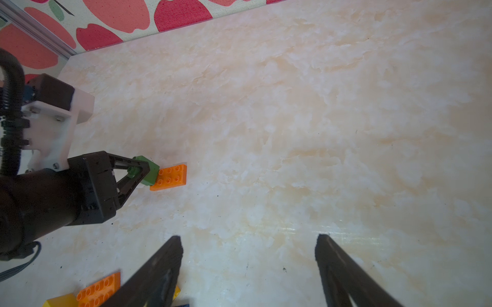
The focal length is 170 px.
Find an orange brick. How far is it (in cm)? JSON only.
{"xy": [171, 176], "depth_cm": 28.9}
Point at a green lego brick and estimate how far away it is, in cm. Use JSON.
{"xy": [149, 179], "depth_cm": 26.8}
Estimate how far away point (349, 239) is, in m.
0.20
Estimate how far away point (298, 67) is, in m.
0.31
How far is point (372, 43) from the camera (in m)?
0.29
